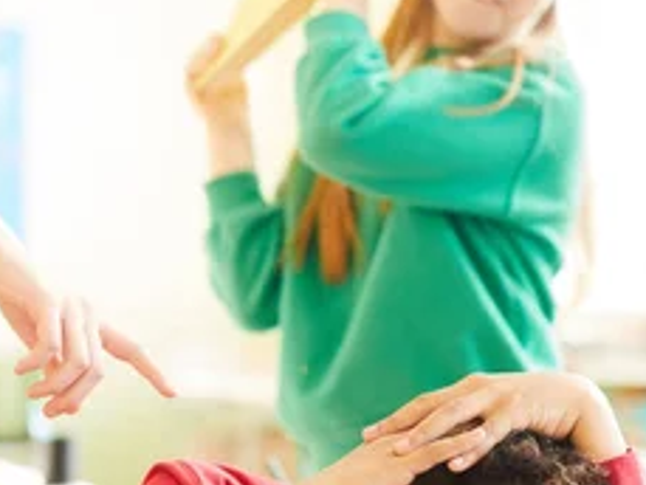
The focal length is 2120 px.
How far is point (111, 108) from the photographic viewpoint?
8282 mm

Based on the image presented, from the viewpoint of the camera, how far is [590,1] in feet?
23.5

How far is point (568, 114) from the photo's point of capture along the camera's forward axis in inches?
86.6

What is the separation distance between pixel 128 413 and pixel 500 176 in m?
6.18

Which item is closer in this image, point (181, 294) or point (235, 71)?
point (235, 71)

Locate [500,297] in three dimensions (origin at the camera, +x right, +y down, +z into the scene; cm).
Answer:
(18, 6, 218)

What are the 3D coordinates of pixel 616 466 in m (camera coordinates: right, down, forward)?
(0.23, 0.17, 1.62)

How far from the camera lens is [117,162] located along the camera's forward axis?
8.29m

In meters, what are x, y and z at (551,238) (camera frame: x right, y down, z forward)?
(0.24, 0.00, 2.21)

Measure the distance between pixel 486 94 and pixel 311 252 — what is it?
0.29 meters

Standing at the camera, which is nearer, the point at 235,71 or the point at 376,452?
the point at 376,452

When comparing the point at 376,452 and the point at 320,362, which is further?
the point at 320,362

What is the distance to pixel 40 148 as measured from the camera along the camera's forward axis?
8148 millimetres

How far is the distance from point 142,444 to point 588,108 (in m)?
6.11

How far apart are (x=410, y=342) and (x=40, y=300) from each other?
29.7 inches

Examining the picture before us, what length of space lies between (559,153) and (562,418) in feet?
2.03

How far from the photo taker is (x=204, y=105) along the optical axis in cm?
238

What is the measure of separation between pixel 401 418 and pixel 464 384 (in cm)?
6

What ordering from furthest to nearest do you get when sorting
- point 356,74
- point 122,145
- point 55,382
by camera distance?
point 122,145, point 356,74, point 55,382

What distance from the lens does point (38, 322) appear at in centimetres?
141

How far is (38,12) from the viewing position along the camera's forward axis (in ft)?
26.8

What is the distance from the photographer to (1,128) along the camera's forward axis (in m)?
8.08

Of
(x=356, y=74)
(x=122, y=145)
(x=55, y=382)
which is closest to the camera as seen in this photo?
(x=55, y=382)
